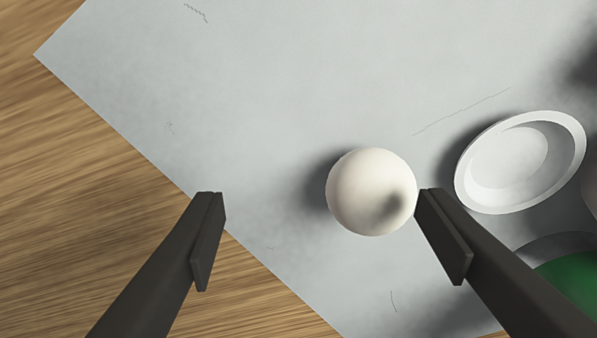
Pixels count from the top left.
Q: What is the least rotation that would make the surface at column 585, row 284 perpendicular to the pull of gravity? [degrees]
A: 90
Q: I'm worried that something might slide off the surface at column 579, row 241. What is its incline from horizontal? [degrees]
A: 90
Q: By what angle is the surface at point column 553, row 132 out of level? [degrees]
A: 40
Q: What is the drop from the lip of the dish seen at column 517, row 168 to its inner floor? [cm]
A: 0.7
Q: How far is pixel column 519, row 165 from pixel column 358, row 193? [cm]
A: 9.3
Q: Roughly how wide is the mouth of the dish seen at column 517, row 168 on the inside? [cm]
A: 4.9
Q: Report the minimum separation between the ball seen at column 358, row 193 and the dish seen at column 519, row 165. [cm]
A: 2.4
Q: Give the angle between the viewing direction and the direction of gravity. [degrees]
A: 33
